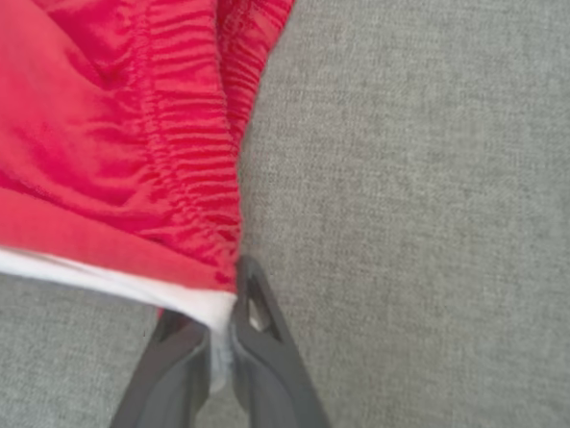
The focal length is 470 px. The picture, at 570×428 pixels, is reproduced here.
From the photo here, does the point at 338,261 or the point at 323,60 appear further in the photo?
the point at 323,60

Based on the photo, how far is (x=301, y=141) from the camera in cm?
13.2

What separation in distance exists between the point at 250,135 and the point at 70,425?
8.9 centimetres

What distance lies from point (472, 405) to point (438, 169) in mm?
57

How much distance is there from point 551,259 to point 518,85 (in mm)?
50

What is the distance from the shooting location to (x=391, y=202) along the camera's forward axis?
0.12 metres

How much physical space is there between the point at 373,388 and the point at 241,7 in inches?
4.50

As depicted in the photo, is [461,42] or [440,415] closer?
[440,415]

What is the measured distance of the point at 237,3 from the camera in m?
0.14

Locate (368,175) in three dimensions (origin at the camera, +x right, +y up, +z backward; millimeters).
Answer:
(22, 10, -127)

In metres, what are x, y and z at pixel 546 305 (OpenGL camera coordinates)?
(0.060, -0.021, -0.114)

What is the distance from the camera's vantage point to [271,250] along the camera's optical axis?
0.12 m

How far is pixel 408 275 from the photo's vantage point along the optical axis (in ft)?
0.39

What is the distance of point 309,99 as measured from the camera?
0.14 m

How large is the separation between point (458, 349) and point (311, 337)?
3.3cm

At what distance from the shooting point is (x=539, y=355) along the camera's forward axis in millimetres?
111

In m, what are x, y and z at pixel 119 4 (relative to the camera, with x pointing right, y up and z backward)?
(-0.048, 0.060, -0.132)

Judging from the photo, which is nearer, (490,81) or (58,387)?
(58,387)

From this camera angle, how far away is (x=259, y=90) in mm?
139

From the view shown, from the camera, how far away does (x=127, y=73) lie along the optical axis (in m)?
0.12

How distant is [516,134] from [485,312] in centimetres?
4.8
